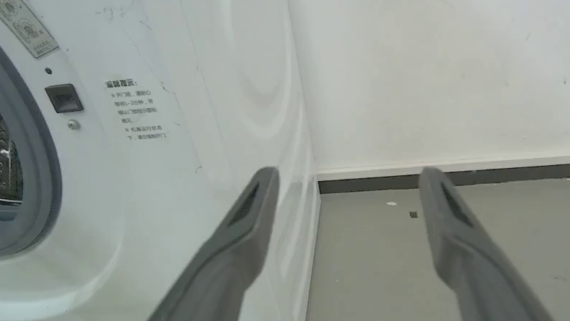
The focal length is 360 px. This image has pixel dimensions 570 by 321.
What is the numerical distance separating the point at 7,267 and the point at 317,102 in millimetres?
581

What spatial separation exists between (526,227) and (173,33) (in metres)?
0.764

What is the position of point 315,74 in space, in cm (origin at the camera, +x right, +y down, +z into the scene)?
(6.6, -18.5, 76.7)

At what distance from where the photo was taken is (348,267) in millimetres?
710

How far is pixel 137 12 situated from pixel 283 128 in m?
0.355

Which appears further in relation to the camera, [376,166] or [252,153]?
[376,166]

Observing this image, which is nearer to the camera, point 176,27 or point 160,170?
point 176,27

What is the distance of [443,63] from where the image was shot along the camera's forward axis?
0.705 m

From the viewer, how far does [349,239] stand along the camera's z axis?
77.6 centimetres

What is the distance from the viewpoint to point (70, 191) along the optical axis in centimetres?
35.9

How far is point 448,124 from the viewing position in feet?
2.525

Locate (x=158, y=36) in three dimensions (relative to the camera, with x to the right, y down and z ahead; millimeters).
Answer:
(-83, -82, 249)

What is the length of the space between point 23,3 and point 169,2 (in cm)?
10.0

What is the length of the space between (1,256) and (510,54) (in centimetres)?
87.2

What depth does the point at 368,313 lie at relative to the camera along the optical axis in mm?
614

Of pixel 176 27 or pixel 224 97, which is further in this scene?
pixel 224 97

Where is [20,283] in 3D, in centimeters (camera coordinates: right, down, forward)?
(-30.5, 14.3, 45.4)

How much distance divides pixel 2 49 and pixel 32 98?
0.041 metres

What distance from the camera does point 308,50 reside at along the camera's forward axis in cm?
74.1

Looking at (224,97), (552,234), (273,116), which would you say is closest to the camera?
(224,97)

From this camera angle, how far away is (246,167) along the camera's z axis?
0.393 m

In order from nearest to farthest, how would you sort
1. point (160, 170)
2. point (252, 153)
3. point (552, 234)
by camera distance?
point (160, 170) → point (252, 153) → point (552, 234)

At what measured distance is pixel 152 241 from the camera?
1.129 feet
